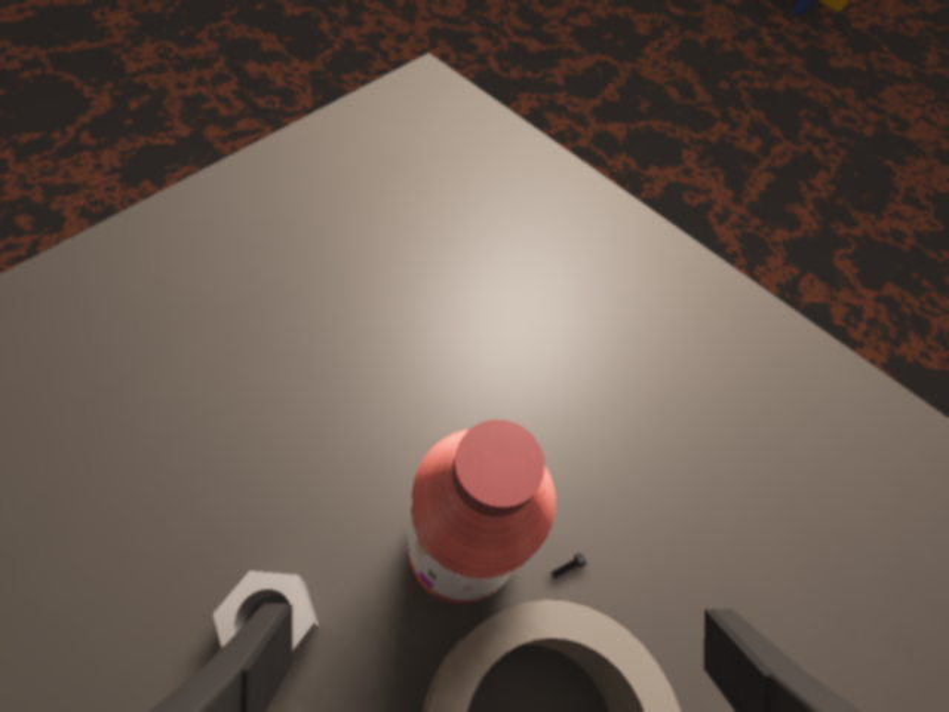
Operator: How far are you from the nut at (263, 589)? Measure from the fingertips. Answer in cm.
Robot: 16.8 cm away.
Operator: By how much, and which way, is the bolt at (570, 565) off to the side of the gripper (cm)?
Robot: Maybe 4.6 cm right.
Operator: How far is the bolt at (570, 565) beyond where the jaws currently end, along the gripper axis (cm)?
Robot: Something like 16.1 cm.
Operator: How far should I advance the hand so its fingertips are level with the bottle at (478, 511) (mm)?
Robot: Around 53 mm to go.
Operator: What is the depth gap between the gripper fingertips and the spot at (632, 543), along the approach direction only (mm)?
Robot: 175 mm.
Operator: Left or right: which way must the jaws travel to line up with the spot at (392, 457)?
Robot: Left for the spot at (392, 457).
